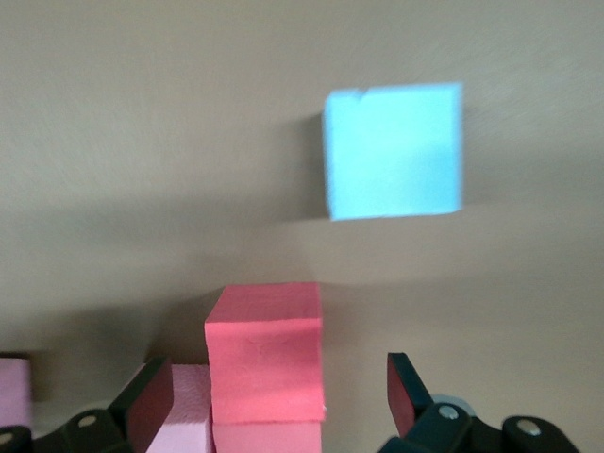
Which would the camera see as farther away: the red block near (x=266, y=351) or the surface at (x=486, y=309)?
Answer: The surface at (x=486, y=309) is the more distant one.
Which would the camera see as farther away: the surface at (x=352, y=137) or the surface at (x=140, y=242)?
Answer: The surface at (x=140, y=242) is the more distant one.
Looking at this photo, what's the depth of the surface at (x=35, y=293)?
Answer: Its depth is about 0.246 m.
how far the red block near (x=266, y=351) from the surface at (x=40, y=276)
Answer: The distance is about 0.172 m.
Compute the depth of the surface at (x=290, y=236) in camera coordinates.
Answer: Estimated at 0.235 m.
